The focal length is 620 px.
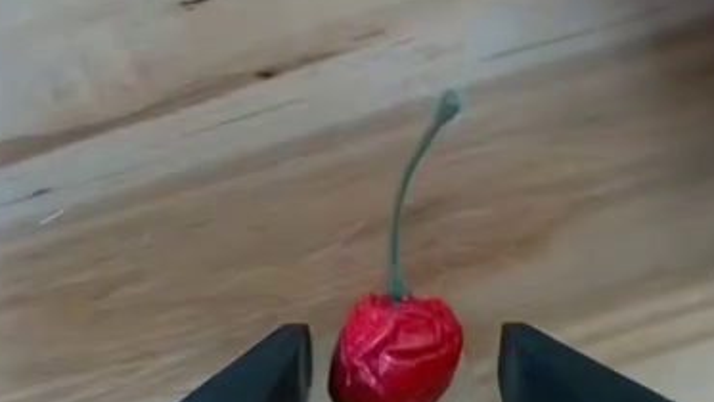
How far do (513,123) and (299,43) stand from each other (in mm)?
38

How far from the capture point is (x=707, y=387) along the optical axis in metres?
0.124

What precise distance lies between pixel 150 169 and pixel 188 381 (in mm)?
38

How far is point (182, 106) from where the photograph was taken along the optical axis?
0.323 ft

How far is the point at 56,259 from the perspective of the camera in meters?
0.101

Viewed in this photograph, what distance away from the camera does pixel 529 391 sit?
90 millimetres

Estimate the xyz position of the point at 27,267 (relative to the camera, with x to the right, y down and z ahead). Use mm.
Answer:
(-54, 11, 100)

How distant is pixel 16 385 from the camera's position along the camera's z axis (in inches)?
4.09

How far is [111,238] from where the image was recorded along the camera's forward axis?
10.1 cm

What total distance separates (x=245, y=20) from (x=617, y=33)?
6.1 centimetres

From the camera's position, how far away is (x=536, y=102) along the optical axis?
10.8 centimetres

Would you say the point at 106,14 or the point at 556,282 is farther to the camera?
the point at 556,282

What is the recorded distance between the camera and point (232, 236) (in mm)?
103

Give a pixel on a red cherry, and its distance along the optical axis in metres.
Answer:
(395, 358), 0.096 metres

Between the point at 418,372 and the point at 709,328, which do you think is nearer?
the point at 418,372

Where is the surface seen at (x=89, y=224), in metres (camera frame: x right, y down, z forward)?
(-0.044, 0.004, 0.100)

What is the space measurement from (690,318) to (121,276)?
0.106 meters
